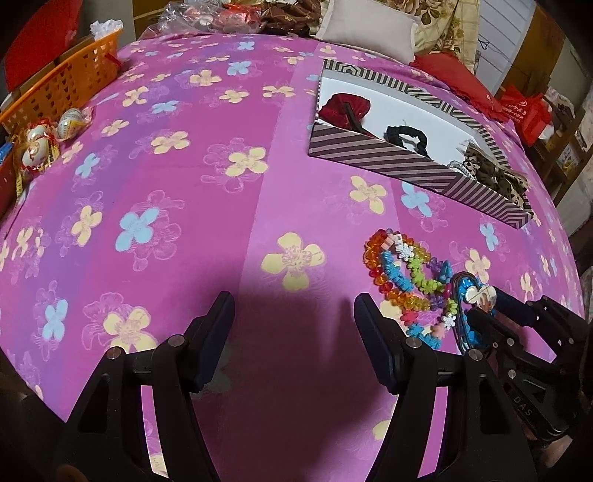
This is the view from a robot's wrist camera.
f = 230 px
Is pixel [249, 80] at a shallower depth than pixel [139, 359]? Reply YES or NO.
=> NO
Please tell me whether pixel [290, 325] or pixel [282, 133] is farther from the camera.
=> In terms of distance to the camera, between pixel [290, 325] and pixel [282, 133] the larger belongs to pixel [282, 133].
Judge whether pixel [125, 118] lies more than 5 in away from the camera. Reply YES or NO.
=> YES
